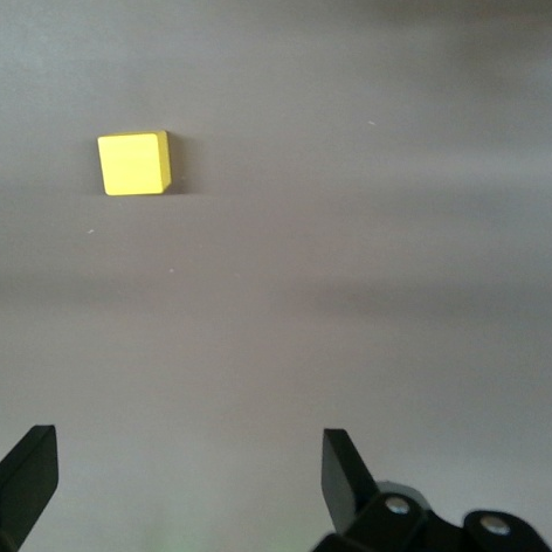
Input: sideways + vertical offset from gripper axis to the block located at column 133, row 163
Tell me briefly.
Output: You'd move 6.2 centimetres left and 12.7 centimetres up.
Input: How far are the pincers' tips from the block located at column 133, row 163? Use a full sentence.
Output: Right now, the block located at column 133, row 163 is 26.8 centimetres from the gripper tips.
